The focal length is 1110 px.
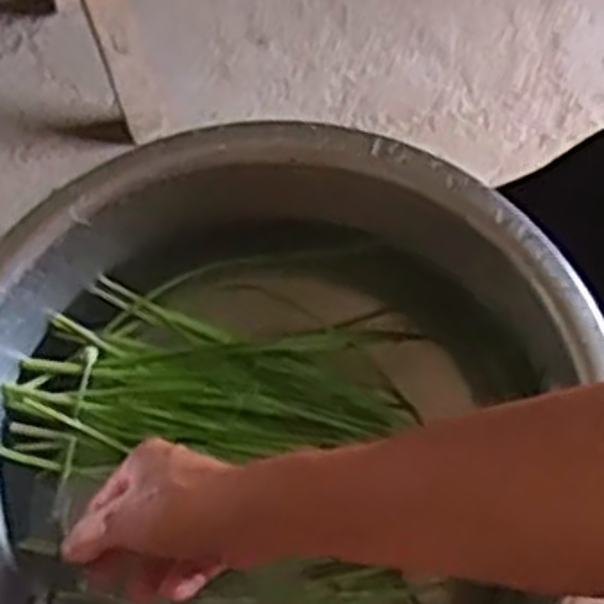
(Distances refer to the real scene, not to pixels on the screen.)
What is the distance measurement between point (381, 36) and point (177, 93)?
27.6 centimetres

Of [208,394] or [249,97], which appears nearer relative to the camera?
[208,394]

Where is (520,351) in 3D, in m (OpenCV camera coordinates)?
(0.129, 0.029, 0.656)

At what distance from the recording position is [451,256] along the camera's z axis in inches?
26.79

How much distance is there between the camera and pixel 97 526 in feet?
1.900

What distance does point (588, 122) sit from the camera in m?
1.335

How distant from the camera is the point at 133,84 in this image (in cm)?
123.8

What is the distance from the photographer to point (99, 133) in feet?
4.258

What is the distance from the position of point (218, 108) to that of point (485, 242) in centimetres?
72.2

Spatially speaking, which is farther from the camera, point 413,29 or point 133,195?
point 413,29

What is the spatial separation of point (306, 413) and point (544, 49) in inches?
33.37

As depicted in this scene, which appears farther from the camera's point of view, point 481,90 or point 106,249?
point 481,90

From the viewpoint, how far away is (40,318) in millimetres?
681

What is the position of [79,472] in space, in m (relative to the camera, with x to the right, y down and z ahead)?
(-0.130, 0.100, 0.644)

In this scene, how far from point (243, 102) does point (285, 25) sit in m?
0.139

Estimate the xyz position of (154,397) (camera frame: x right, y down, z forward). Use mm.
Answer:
(-89, 58, 664)

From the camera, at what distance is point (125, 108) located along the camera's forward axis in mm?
1253

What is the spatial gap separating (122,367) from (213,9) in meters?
0.838

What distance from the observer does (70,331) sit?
674 millimetres

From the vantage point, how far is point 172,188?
678 millimetres

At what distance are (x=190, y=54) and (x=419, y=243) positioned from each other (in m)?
0.790
